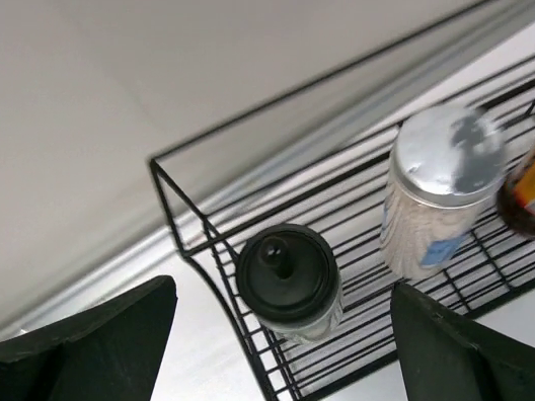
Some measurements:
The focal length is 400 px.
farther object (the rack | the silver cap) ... The rack.
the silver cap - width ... 0.055 m.
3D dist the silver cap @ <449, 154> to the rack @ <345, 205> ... 0.315 m.
